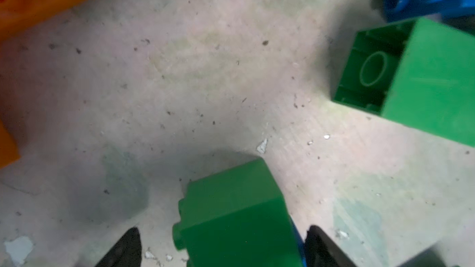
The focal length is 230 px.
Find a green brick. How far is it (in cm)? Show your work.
Position in the image: (239, 235)
Edges: (185, 249), (288, 213)
Size in the image = √((288 − 185)² + (249 − 213)²) = 109 px
Real size ≈ 3.7 cm
Distance = focal length × real size / size in the image = 230 × 3.7 / 109 = 7.8 cm
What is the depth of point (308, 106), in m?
0.105
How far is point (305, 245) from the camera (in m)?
0.092
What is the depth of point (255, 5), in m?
0.096
